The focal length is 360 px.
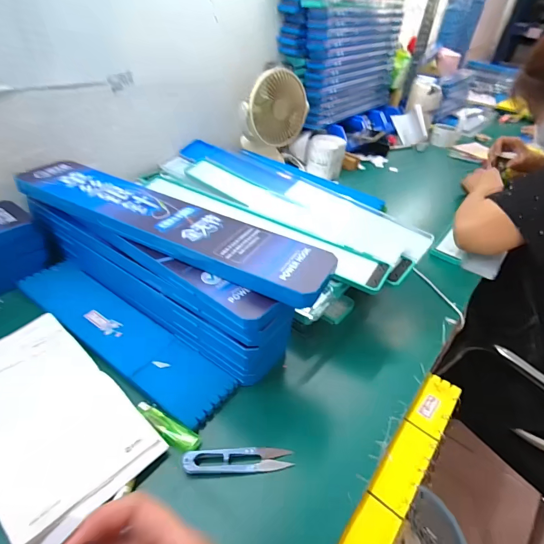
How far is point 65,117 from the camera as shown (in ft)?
1.83

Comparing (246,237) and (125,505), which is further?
(246,237)

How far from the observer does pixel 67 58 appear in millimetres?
527

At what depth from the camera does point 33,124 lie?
526 millimetres

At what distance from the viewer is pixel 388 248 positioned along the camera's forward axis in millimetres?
696

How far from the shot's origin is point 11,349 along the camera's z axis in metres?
0.42

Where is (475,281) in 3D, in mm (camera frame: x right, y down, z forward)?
(347, 17, 610)

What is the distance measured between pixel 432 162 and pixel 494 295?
650 mm

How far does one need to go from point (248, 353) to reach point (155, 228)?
7.14 inches

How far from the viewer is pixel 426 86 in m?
1.29

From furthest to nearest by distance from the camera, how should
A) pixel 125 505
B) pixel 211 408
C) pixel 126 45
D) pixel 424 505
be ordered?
pixel 424 505 → pixel 126 45 → pixel 211 408 → pixel 125 505

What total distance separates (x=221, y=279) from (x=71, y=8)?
0.46 metres

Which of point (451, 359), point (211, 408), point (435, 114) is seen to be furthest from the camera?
point (435, 114)

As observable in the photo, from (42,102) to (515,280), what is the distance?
2.813ft

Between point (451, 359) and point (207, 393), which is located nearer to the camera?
point (207, 393)

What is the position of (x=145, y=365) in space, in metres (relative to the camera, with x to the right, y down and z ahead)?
(-0.149, 0.110, 0.420)

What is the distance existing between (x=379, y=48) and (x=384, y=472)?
1157 mm

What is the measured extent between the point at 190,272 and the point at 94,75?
39.9 centimetres

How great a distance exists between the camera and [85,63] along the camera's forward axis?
1.800 ft

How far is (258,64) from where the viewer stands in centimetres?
83.6

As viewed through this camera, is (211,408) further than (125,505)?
Yes

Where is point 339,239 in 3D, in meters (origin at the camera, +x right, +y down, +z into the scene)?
(0.129, -0.061, 0.684)

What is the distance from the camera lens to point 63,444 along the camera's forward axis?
45.2 centimetres
